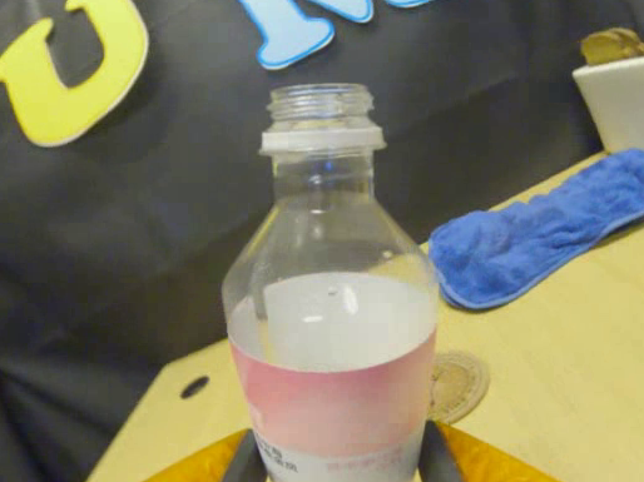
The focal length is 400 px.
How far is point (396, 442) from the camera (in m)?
0.11
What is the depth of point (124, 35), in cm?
49.1
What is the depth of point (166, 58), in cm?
51.2
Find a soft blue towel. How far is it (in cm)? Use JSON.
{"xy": [498, 251], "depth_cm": 43.6}
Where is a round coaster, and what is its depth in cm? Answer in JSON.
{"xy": [459, 367], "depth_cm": 32.8}
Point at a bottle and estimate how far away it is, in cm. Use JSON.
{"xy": [331, 292], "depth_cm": 9.5}
